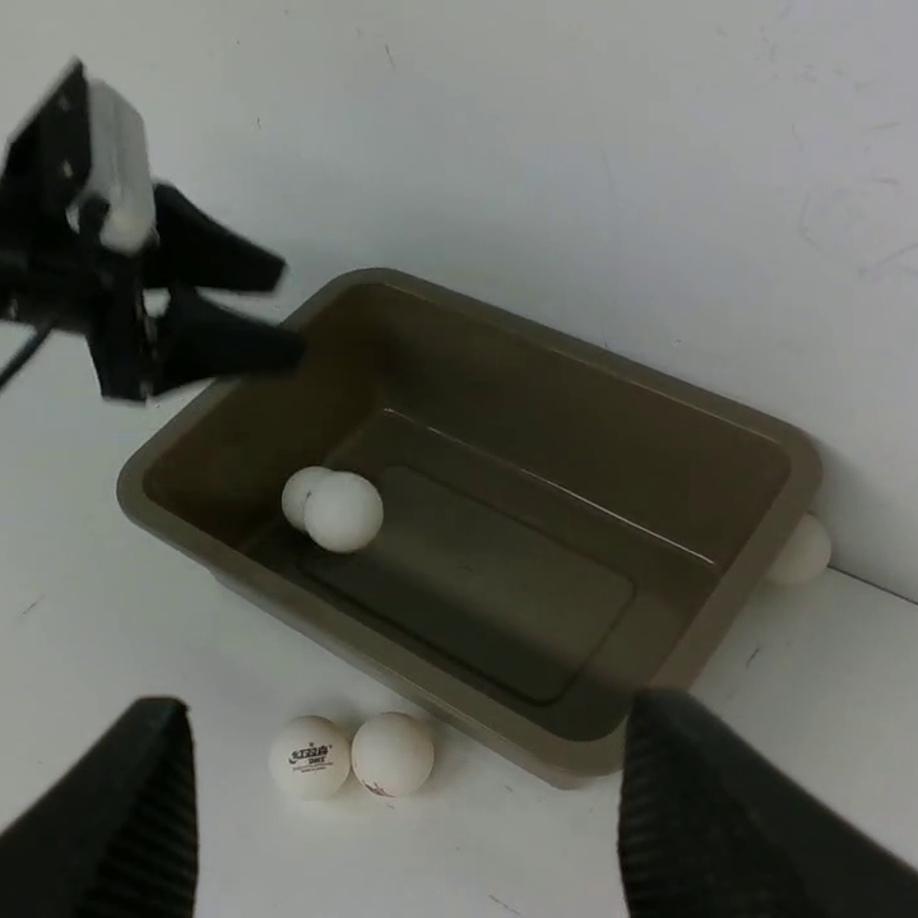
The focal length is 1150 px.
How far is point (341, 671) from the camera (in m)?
0.636
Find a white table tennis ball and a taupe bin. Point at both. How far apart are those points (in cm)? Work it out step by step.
White table tennis ball: at (390, 737), depth ≈ 56.7 cm
Taupe bin: at (601, 492), depth ≈ 67.7 cm
Gap in the image plane ≈ 17.3 cm
Depth gap = 67.7 - 56.7 = 11.0 cm
Total distance = sqrt(gap in the image plane^2 + depth gap^2) = sqrt(17.3^2 + 11.0^2) = 20.5 cm
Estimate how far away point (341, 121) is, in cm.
64.7
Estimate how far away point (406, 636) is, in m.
0.643
